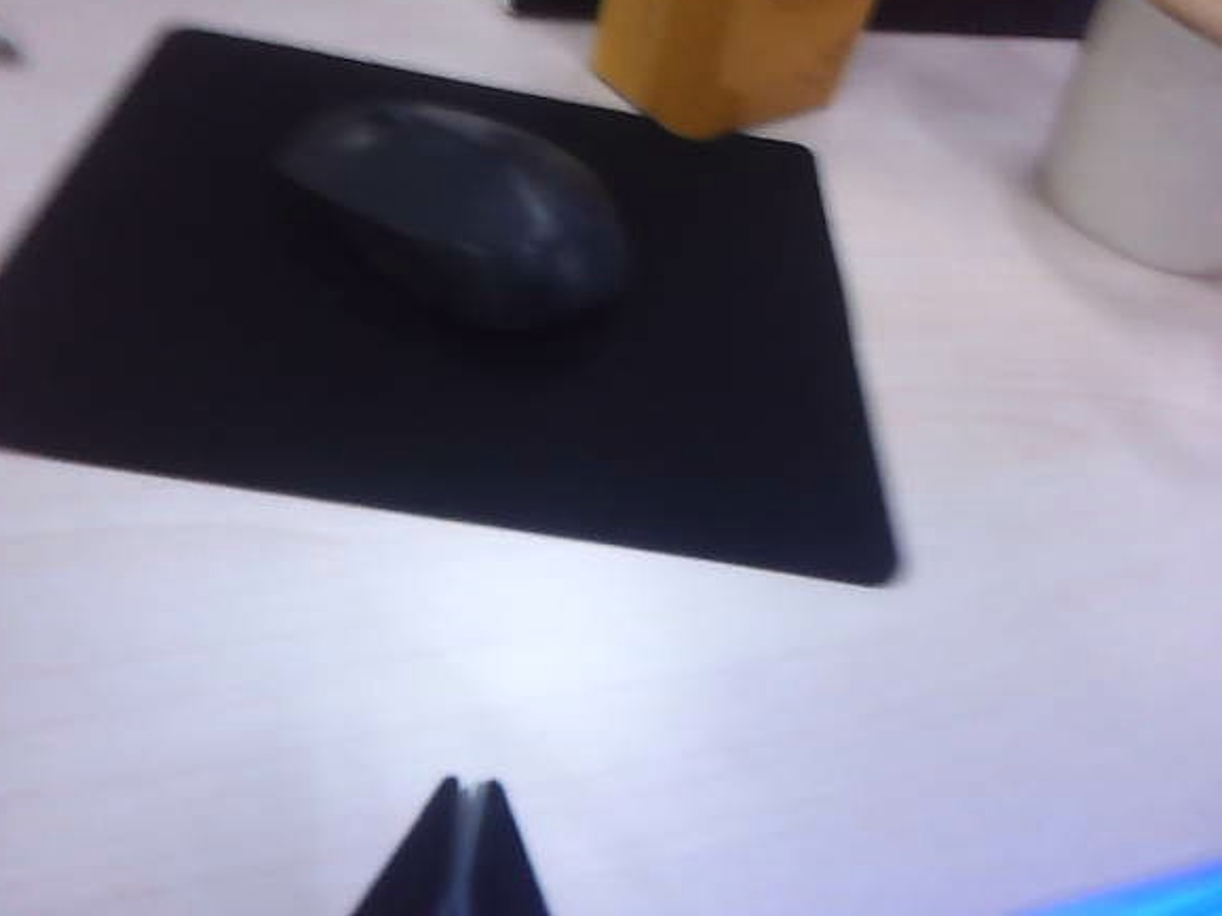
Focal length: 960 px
The black mouse is approximately 52 millimetres in width.
Going straight from the yellow tin at [748, 11] to the black mouse at [465, 210] covers 132 millimetres.
Tip to tip, the black mouse measures about 89 millimetres.
The yellow tin sits 300 millimetres from the camera.
